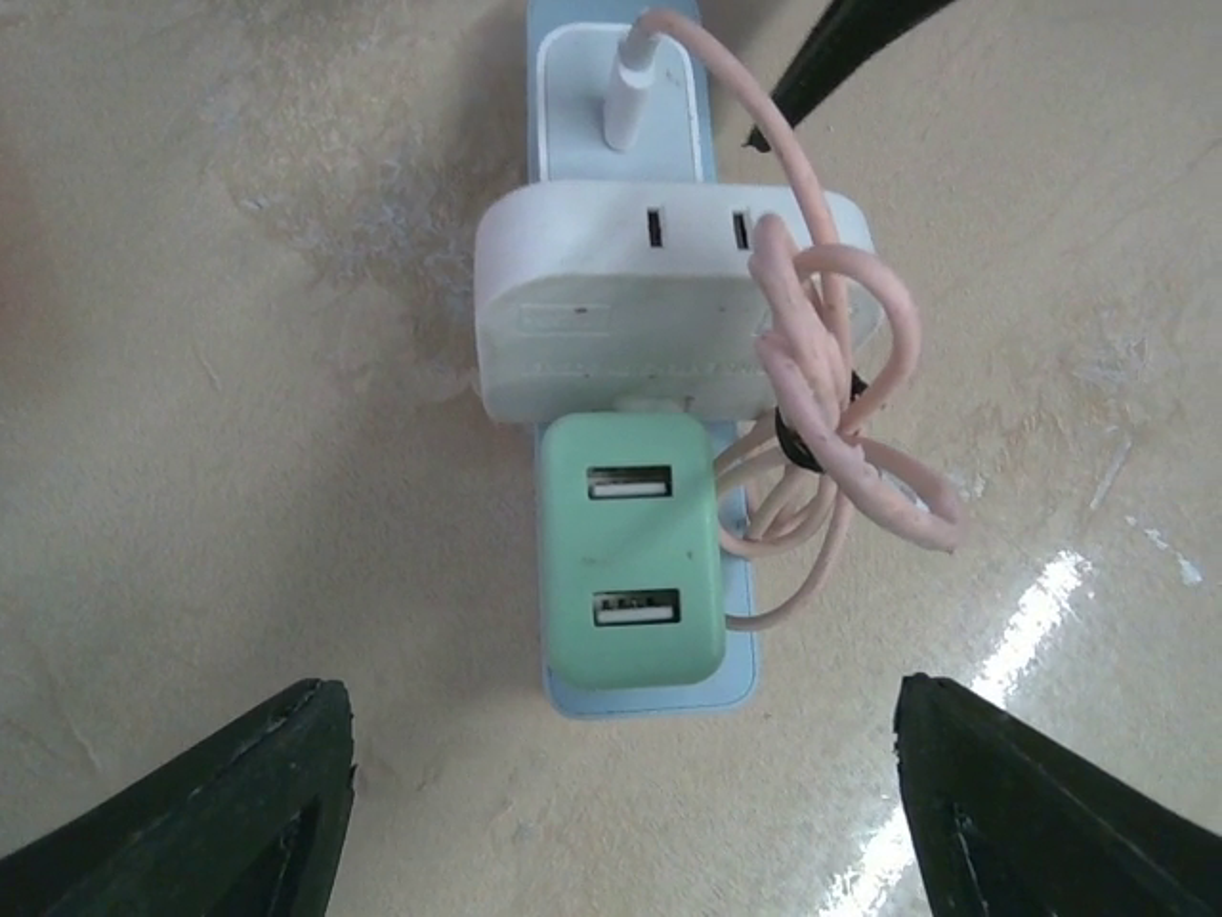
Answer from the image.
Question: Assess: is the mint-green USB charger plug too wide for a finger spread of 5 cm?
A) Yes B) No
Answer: B)

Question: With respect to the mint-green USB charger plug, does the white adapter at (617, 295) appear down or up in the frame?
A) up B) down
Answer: A)

